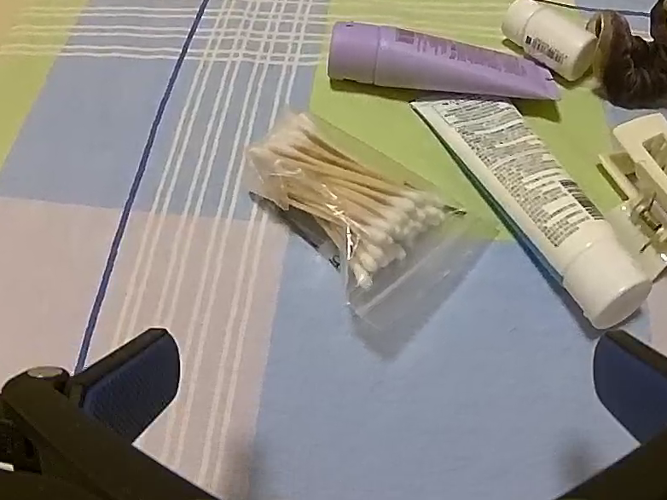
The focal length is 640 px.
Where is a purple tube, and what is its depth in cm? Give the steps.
Position in the image: (365, 54)
Opposite edges: (329, 47), (554, 80)
Size in pixels = √((554 - 329)² + (80 - 47)²) = 227 px
Real size ≈ 11.2 cm
Depth = focal length · real size / size in pixels = 640 · 11.2 / 227 = 31.6 cm
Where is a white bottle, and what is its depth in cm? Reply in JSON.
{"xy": [550, 38], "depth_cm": 30.9}
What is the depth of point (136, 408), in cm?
11.7
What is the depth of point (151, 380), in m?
0.126
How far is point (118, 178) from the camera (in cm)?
26.9
